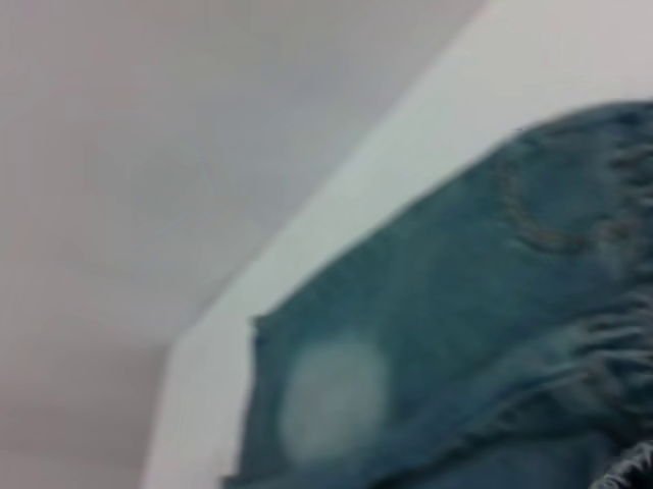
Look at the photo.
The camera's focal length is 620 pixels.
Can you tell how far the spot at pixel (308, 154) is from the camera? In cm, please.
It's about 55.3 centimetres away.
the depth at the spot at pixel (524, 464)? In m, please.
0.250 metres from the camera.
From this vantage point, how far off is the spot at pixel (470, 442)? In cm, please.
27.9 centimetres or so.
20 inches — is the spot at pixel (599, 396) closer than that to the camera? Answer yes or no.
Yes
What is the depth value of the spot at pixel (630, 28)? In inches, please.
I'd say 11.8 inches.
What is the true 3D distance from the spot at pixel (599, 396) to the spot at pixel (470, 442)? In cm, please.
Close to 7.3 centimetres.
